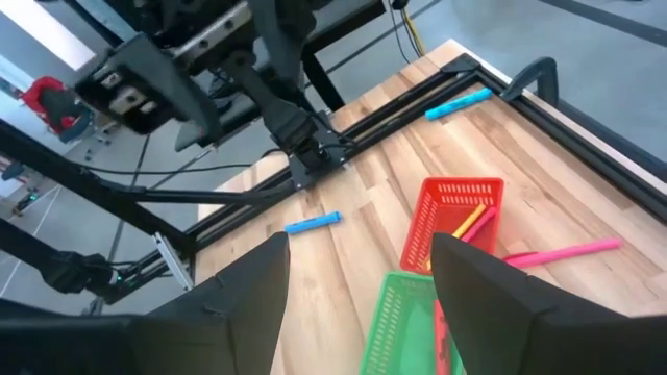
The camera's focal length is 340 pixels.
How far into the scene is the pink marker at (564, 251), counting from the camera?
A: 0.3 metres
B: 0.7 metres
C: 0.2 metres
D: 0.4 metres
D
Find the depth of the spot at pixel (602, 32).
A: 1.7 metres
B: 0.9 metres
A
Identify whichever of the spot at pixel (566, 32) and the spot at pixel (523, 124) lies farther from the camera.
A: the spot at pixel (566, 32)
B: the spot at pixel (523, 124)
A
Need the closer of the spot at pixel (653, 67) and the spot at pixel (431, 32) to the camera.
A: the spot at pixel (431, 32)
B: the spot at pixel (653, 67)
B
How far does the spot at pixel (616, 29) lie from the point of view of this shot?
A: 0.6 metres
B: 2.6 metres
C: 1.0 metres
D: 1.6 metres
D
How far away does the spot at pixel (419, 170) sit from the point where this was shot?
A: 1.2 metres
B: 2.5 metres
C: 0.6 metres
C
